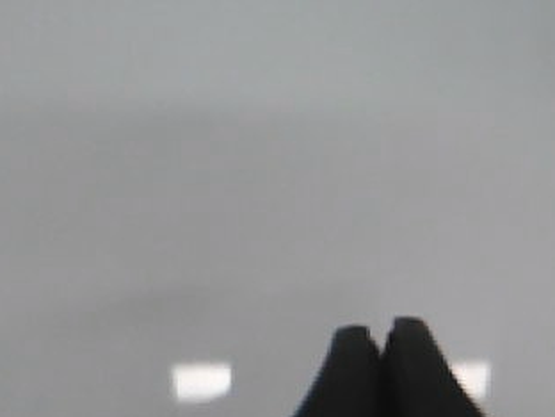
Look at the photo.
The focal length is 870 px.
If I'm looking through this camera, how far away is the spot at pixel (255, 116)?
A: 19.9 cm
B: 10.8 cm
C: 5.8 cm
A: 19.9 cm
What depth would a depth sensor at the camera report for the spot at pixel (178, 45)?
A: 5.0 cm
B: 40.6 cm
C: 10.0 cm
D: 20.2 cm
D: 20.2 cm
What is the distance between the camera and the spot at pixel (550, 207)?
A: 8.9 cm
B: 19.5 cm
B: 19.5 cm
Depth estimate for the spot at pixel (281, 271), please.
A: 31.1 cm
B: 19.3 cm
B: 19.3 cm
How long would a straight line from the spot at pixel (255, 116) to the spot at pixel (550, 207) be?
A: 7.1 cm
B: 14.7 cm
A: 7.1 cm
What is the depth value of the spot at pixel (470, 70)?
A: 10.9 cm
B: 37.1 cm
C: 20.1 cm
C: 20.1 cm
